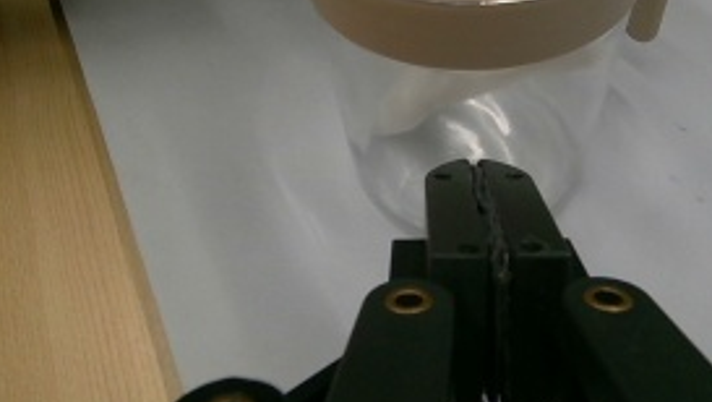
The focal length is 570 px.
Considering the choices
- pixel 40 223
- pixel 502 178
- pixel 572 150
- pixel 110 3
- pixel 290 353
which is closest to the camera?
pixel 502 178

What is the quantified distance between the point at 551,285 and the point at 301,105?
0.518 feet

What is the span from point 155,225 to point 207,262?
0.02m

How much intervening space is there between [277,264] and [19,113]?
0.460ft

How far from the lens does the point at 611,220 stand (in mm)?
173

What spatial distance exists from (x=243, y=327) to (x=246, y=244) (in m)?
0.03

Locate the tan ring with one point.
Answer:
[465, 16]

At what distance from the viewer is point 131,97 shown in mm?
231

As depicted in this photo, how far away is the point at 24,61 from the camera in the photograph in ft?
0.86

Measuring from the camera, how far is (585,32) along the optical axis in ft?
0.35

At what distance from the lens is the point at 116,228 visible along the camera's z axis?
208mm

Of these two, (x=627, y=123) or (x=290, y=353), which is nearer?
(x=290, y=353)

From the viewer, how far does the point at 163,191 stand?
0.20m

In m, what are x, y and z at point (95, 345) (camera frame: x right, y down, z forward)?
(-0.078, 0.044, 0.186)

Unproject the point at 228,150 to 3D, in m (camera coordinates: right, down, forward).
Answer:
(-0.045, -0.019, 0.211)

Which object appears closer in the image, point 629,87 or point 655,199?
point 655,199

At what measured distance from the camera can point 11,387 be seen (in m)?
0.18

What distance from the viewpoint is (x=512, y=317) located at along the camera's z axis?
2.97 inches
